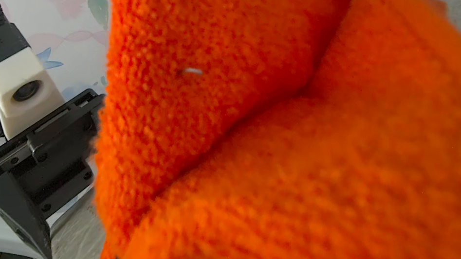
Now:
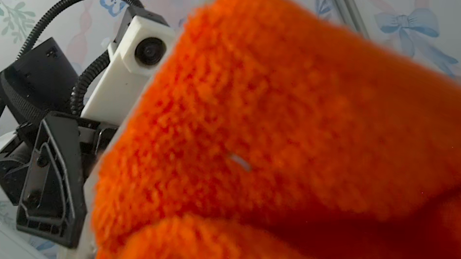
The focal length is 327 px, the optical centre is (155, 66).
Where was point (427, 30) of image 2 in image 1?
out of view
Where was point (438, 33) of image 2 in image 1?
out of view
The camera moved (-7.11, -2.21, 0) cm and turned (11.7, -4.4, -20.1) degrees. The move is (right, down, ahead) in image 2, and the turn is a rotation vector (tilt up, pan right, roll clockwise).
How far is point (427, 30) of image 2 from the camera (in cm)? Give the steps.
In image 1: out of view, so can't triangulate
Depth by eye ≈ 64.7 cm
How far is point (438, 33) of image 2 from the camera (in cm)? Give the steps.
In image 1: out of view, so can't triangulate
Depth by eye ≈ 62.8 cm
